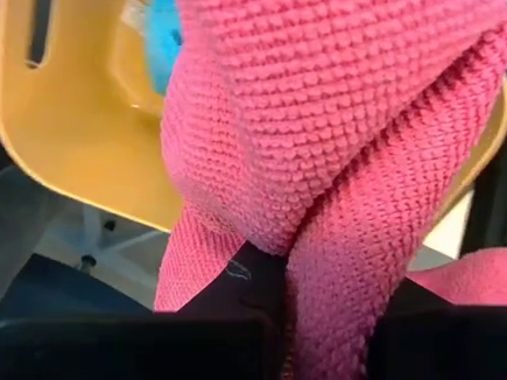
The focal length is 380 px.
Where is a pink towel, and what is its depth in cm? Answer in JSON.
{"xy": [336, 114], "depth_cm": 6.5}
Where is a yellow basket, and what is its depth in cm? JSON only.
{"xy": [81, 136], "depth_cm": 26.5}
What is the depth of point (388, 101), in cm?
6.6
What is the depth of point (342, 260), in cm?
6.9
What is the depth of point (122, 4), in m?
0.285
